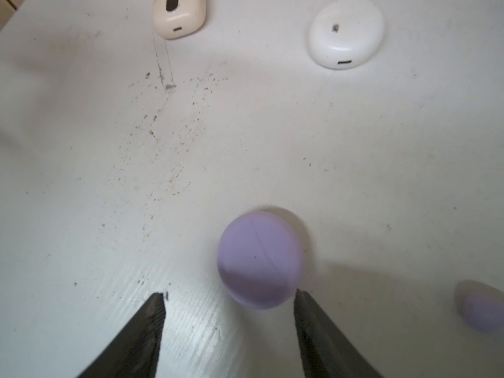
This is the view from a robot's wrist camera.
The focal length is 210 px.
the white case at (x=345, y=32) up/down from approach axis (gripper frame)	Up: 11.1 cm.
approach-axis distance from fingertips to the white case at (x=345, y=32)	11.5 cm.
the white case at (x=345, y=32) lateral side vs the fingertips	Right.
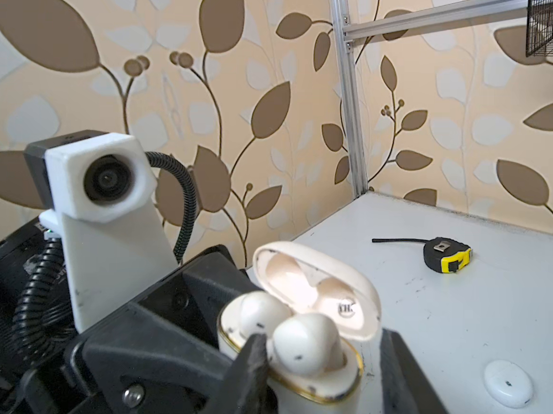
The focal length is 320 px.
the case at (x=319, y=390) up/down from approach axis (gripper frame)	Down: 0.8 cm.
